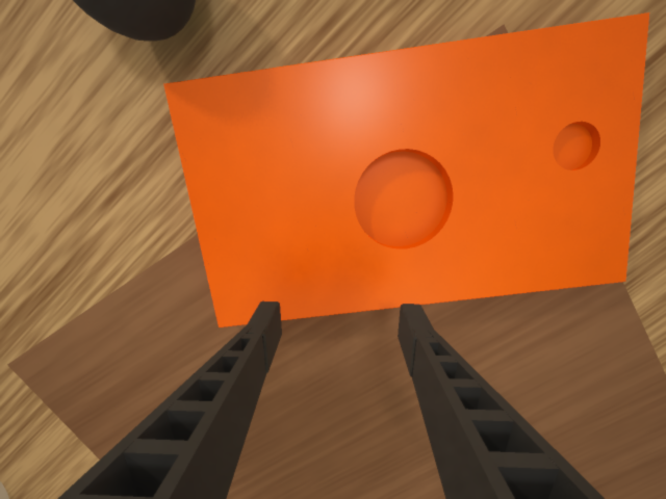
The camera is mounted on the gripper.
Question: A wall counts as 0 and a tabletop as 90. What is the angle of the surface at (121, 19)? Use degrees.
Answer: Approx. 14 degrees.

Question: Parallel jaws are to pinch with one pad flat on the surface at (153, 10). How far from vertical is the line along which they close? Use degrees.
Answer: Approx. 77 degrees.

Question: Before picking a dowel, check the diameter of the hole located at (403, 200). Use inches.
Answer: Approx. 1.9 inches.

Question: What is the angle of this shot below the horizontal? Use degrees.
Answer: Approx. 79 degrees.

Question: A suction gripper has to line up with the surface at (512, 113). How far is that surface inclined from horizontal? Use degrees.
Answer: Approx. 0 degrees.

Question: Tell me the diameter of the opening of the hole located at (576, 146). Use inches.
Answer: Approx. 0.9 inches.

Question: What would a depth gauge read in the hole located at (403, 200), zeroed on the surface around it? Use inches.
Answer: Approx. 0.3 inches.

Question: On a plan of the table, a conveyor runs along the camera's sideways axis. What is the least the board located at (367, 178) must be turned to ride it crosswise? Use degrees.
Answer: Approx. 80 degrees.

